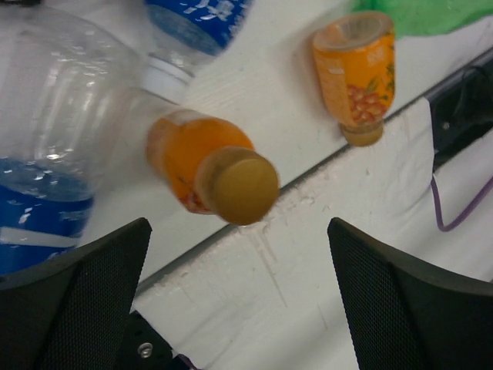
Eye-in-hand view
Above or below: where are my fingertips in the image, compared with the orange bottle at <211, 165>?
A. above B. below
B.
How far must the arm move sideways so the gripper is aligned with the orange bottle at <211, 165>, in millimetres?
12 mm to the left
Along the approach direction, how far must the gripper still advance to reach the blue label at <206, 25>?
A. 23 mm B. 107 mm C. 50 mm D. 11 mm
B.
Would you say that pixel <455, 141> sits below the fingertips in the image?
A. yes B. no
B.
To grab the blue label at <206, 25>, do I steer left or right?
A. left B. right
A.
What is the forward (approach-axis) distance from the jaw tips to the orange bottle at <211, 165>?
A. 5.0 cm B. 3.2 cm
B.
